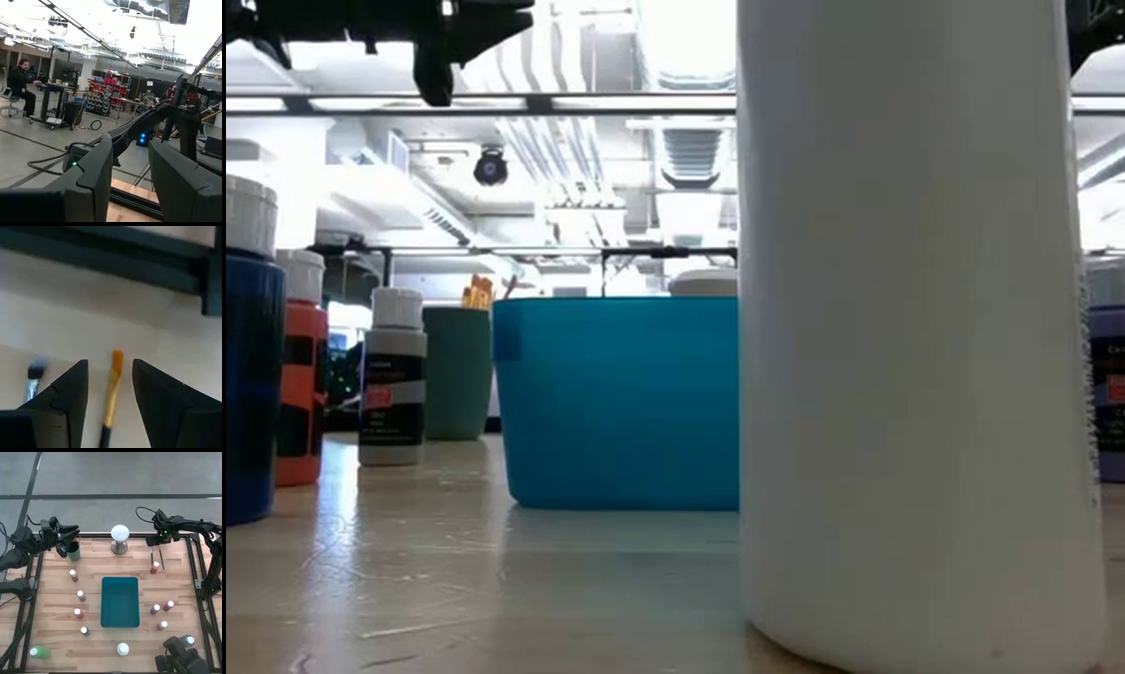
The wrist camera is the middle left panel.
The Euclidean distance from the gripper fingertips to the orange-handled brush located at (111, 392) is 1.9 centimetres.
